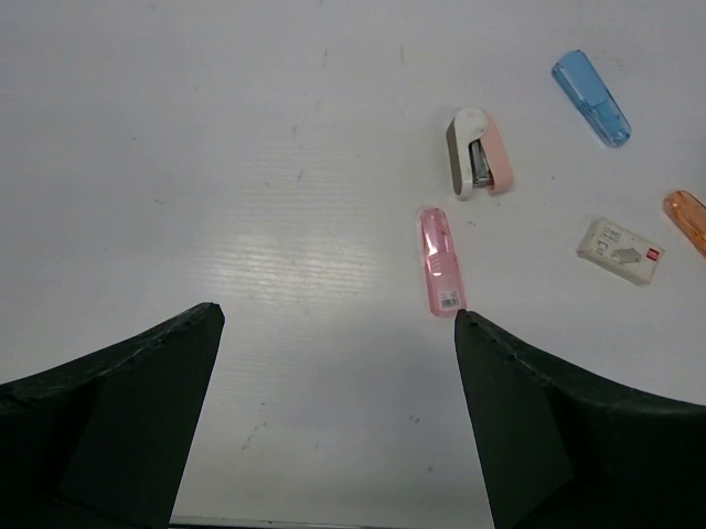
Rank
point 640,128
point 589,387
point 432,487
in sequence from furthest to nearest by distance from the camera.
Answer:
point 640,128 → point 432,487 → point 589,387

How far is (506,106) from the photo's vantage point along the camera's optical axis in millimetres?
354

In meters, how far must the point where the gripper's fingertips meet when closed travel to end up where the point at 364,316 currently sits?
0.192

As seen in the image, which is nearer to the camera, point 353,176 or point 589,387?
point 589,387

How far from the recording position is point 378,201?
1.139 feet

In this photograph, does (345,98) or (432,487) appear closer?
(432,487)

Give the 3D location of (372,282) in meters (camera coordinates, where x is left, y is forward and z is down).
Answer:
(-0.015, 0.342, 0.011)

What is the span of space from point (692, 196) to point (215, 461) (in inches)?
16.82

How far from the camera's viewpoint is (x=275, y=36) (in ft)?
1.176

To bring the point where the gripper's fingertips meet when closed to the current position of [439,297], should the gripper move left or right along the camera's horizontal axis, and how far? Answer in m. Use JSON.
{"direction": "right", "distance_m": 0.072}

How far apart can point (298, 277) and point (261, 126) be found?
0.127m

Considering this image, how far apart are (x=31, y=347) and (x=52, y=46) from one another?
249mm

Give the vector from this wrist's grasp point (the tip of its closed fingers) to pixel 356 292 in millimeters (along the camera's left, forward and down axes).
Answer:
(-9, 192, 2)

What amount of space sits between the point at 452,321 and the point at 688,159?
0.236m

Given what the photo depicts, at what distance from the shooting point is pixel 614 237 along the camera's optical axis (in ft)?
1.085

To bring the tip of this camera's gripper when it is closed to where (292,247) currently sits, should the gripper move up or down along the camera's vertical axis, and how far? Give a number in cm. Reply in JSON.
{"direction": "up", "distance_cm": 3.3}

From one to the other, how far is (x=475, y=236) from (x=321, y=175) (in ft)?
0.435

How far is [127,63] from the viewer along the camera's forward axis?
35.7cm

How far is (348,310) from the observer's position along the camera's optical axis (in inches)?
13.40

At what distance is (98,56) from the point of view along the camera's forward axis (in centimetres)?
35.7

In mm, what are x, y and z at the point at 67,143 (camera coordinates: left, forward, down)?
(234, 351, -102)

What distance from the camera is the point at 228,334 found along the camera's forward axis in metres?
0.339

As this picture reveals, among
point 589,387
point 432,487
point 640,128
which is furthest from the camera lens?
point 640,128

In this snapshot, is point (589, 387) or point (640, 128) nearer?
point (589, 387)

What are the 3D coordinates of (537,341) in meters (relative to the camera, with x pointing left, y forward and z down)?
(-0.145, 0.339, 0.057)

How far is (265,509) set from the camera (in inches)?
12.93

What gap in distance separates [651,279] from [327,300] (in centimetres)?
24.9
